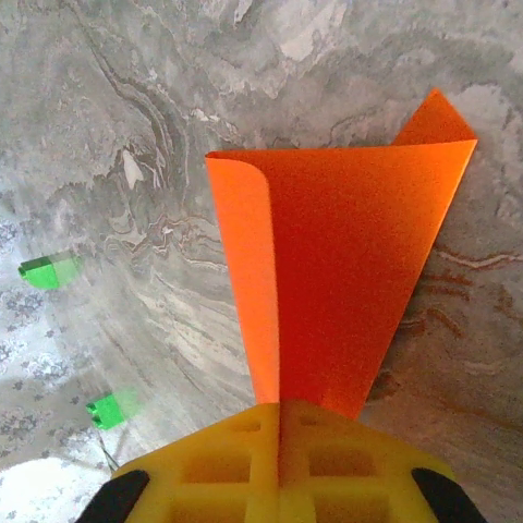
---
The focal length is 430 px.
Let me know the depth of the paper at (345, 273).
Seen from the camera, the paper at (345, 273) lies at a depth of 0.086 m.
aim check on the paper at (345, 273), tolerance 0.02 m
No.
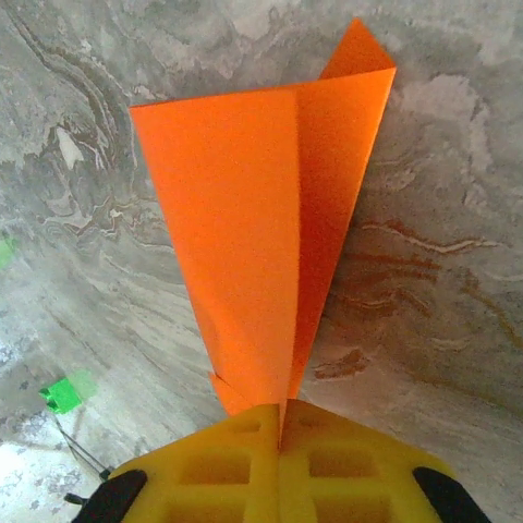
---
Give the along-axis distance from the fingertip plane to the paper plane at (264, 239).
To be level with the paper plane at (264, 239), the gripper must still advance 0.021 m.
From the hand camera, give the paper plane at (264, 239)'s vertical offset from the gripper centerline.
According to the wrist camera, the paper plane at (264, 239) sits relative to the claw's center line at 0.035 m up.
